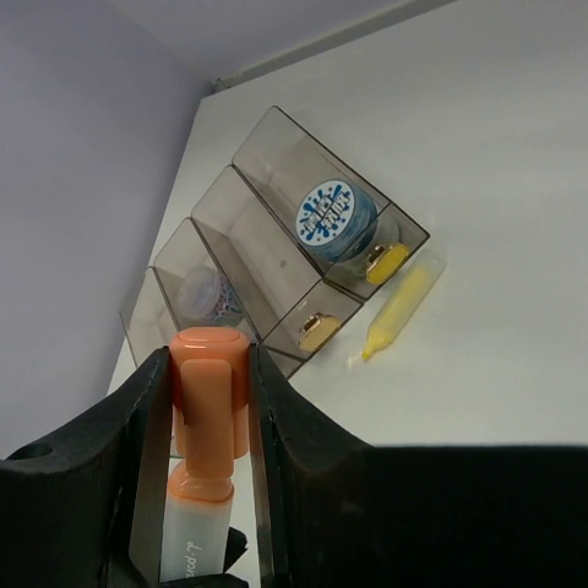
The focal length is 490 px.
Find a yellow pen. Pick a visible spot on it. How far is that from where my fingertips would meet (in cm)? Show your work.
Where the fingertips would meet: at (211, 360), depth ≈ 14.9 cm
Yellow pen: at (420, 276), depth ≈ 38.5 cm
Ahead = object depth − fingertip depth = 38.5 − 14.9 = 23.6 cm
Right of the fingertips ≈ 15.8 cm
Down from the fingertips ≈ -3.6 cm
Straight-line distance = √(ahead² + right² + down²) = √(23.6² + 15.8² + (-3.6)²) = 28.6 cm
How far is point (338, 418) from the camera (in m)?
0.410
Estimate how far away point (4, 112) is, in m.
0.605
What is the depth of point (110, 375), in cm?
73.2
